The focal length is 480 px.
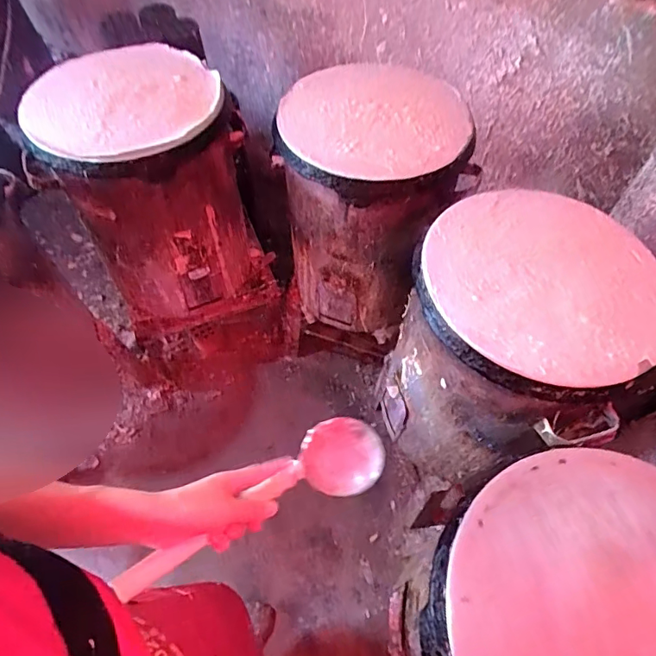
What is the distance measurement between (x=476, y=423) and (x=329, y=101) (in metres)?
0.716

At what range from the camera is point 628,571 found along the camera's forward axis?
532 mm

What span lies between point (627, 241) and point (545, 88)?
813 mm

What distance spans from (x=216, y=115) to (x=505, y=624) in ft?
3.393

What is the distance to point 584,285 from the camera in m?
0.739

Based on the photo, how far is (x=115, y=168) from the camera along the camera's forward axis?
2.813ft

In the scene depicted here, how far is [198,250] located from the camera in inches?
43.72

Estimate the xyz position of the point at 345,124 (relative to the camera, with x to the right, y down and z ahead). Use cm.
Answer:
(3.6, -41.1, 97.2)

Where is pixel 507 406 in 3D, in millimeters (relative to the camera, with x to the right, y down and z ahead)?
(270, 119, 725)

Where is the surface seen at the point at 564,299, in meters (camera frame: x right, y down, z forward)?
(0.357, -0.044, 0.725)

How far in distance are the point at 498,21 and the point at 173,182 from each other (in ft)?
3.447

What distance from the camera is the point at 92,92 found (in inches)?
34.65

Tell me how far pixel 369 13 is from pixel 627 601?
176.7 centimetres

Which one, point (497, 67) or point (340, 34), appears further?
point (340, 34)

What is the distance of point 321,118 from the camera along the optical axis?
0.992m

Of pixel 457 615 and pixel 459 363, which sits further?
pixel 459 363

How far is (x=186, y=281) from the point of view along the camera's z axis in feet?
3.906

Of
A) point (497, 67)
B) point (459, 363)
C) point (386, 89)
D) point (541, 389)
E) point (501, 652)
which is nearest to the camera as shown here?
point (501, 652)

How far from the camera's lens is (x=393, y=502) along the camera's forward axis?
1.395 metres

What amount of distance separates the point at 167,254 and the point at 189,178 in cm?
19.2

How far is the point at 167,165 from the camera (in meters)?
0.921

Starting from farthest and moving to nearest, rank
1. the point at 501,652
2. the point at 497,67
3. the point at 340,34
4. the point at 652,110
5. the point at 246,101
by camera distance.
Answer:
the point at 246,101 > the point at 340,34 > the point at 497,67 > the point at 652,110 > the point at 501,652

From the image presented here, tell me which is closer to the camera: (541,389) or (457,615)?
(457,615)
